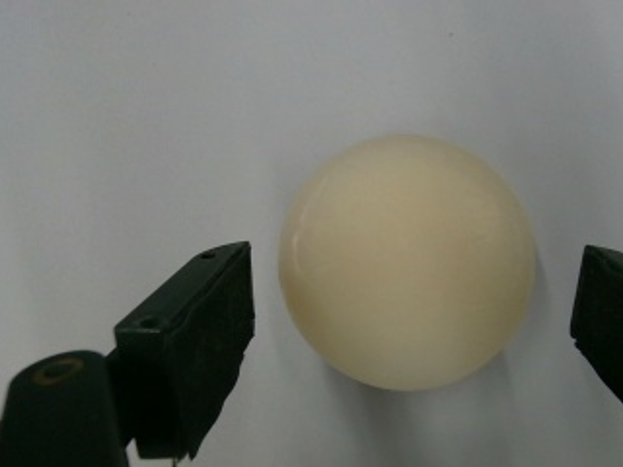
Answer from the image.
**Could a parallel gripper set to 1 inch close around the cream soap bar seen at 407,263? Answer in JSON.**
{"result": false}

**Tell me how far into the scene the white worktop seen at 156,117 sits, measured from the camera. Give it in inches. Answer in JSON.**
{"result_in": 5.5}

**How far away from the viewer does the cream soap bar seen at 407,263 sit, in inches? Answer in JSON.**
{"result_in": 3.9}

